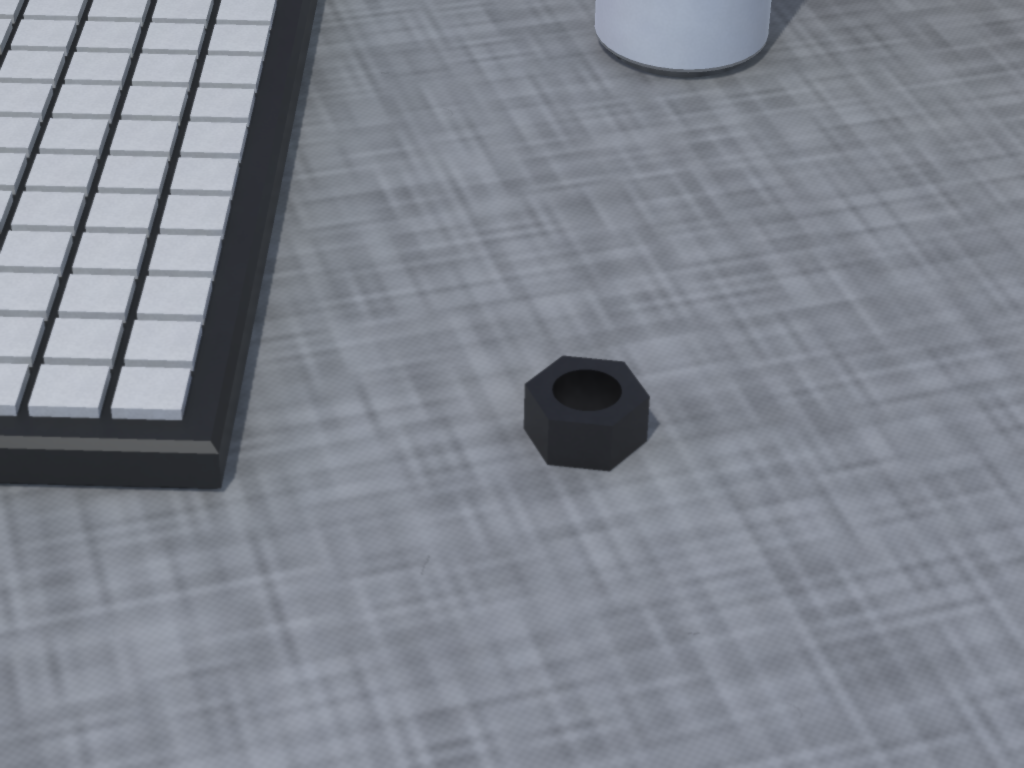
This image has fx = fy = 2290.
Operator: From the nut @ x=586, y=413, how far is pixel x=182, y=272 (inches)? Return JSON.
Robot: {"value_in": 4.4}
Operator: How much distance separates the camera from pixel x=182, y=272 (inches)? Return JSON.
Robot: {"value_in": 22.4}
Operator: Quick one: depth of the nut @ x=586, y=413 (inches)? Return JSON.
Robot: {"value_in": 20.8}
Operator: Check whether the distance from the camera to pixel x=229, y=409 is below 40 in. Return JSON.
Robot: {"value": true}
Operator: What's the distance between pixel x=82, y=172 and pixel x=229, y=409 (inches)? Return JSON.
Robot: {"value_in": 4.1}
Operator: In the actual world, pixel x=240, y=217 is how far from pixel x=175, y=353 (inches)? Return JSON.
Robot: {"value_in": 2.6}
